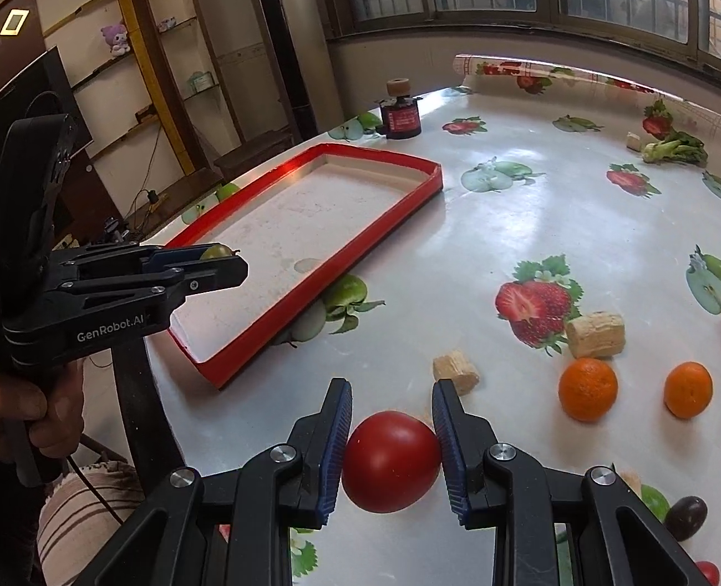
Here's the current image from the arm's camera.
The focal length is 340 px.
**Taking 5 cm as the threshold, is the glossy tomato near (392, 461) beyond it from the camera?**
Yes.

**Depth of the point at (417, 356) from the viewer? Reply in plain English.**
From where the picture was taken, the point at (417, 356) is about 22.1 cm away.

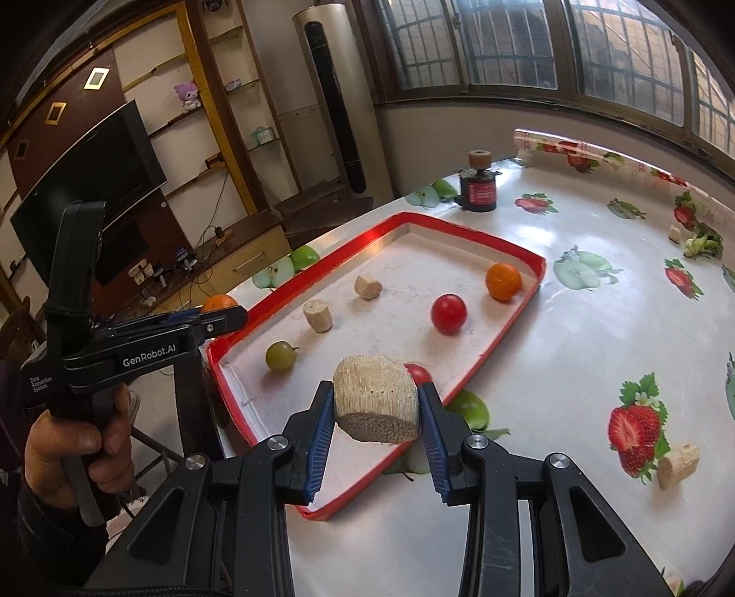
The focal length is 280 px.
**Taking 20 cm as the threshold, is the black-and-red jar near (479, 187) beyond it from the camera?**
Yes.

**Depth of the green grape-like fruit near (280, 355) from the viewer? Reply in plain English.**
From where the picture was taken, the green grape-like fruit near (280, 355) is about 23.6 cm away.

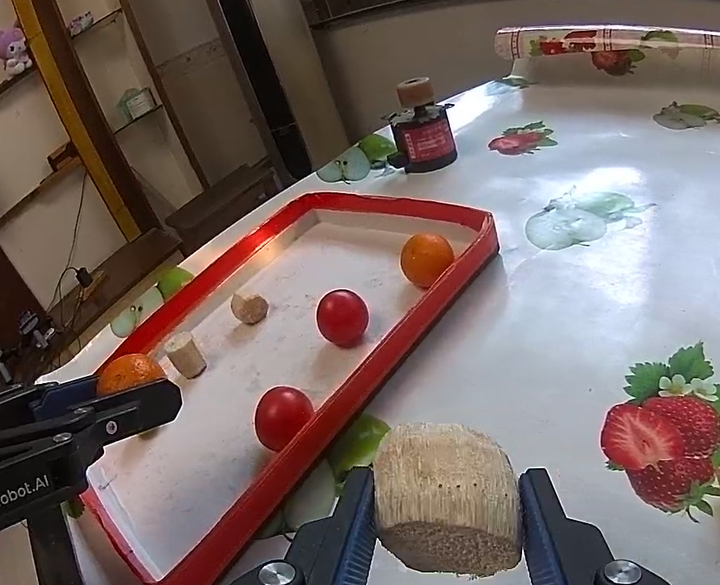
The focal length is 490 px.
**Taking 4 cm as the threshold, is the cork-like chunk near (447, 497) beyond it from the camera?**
Yes.

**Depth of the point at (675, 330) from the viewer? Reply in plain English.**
From where the picture was taken, the point at (675, 330) is about 22.1 cm away.

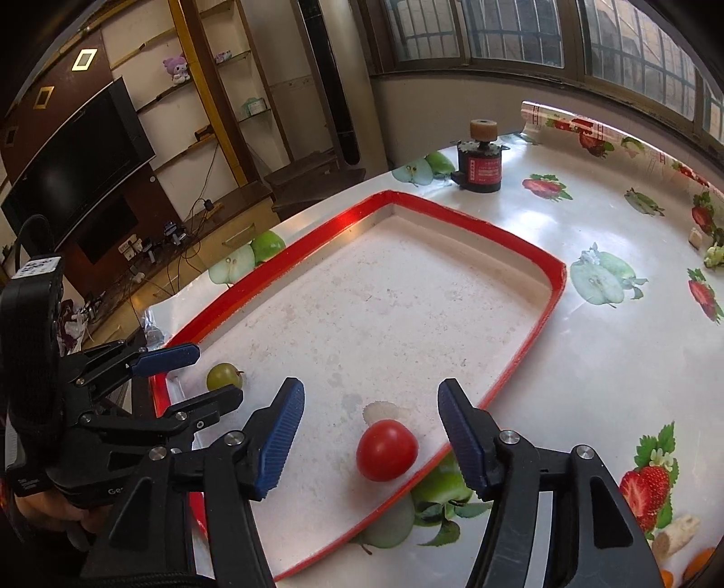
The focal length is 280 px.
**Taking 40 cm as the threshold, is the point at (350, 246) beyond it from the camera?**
No.

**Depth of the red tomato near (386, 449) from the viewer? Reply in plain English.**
From where the picture was taken, the red tomato near (386, 449) is about 12.7 cm away.

